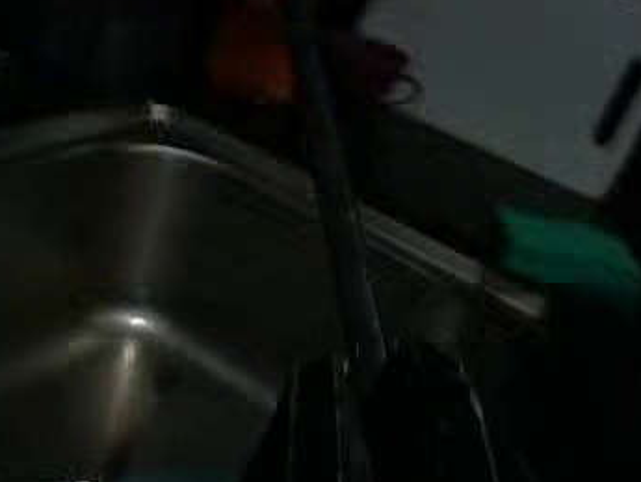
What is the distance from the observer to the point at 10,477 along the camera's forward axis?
504mm

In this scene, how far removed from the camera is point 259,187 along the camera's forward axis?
599mm

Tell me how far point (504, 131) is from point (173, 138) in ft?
1.065

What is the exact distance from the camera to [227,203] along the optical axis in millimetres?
608

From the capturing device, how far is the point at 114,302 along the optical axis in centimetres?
63.2

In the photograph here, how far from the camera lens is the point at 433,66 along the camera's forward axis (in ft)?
2.479

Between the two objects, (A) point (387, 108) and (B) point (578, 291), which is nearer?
(B) point (578, 291)

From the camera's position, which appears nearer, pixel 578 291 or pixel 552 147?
pixel 578 291

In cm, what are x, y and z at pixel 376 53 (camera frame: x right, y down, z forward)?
(5.3, -17.8, 71.8)

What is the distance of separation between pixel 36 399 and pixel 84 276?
0.102 m

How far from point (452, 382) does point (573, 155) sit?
2.226ft

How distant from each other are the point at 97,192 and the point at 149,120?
7.8 cm

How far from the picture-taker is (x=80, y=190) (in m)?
0.564

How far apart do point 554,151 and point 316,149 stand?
2.149 feet

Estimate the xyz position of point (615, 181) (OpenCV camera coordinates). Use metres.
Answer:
(0.281, -0.057, 0.721)

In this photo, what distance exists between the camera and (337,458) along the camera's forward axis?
79mm

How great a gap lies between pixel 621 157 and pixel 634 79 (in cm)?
7.2

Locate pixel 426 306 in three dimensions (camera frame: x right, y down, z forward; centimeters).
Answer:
(7.9, 4.8, 56.5)

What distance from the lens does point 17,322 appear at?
56.3 cm

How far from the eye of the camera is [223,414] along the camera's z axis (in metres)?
0.608

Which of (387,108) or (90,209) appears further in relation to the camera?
(387,108)
